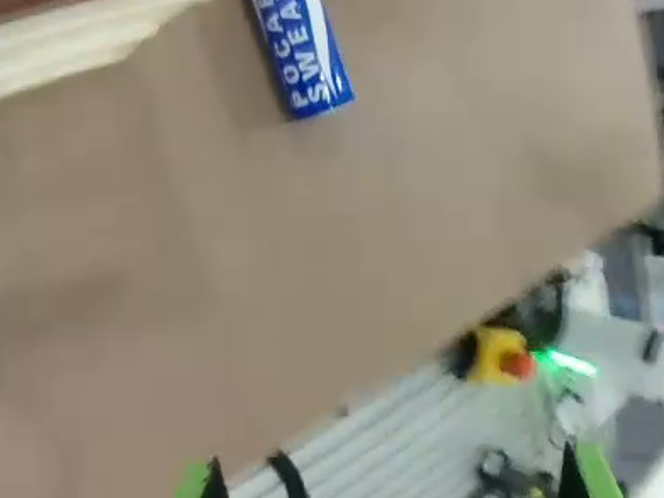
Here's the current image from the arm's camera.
sensor-to-surface at column 360, row 356 distance: 56.8 cm
the surface at column 360, row 356–the surface at column 318, row 305 distance: 7.0 cm
line length the surface at column 157, row 369 to the surface at column 342, row 43: 32.4 cm
camera depth of the surface at column 4, row 89: 34.8 cm
the surface at column 600, row 320 z distance from camera: 92.7 cm
